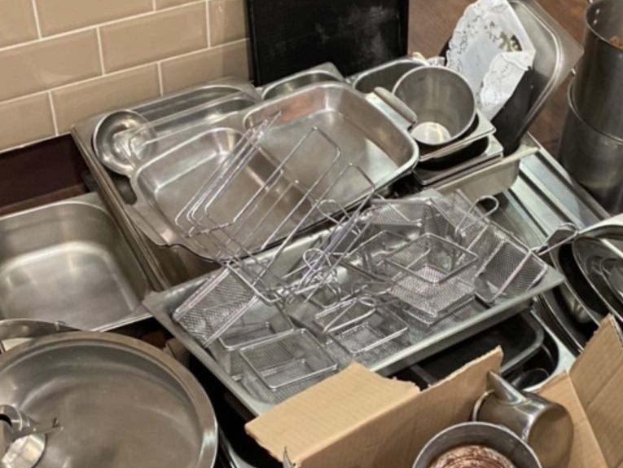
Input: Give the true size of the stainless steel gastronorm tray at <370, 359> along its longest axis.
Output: 52 centimetres
